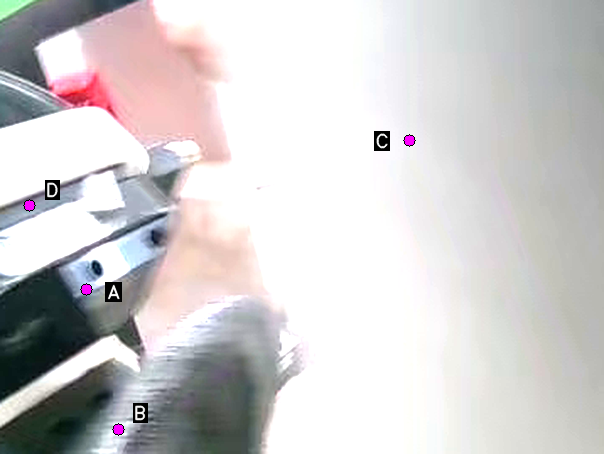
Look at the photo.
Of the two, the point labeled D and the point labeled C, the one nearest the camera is the point labeled C.
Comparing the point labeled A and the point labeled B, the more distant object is the point labeled A.
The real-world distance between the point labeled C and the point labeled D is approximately 94 mm.
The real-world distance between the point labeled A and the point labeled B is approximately 68 mm.
